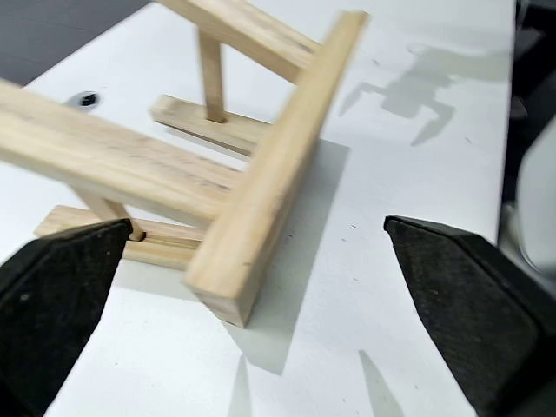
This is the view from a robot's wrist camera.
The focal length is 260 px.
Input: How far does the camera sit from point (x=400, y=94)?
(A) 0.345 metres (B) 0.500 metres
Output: A
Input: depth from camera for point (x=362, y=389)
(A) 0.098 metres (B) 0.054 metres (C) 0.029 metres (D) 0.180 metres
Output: D
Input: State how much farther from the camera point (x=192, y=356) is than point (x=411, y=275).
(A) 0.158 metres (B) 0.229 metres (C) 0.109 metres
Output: C
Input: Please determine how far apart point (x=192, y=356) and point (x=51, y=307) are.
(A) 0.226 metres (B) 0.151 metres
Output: B
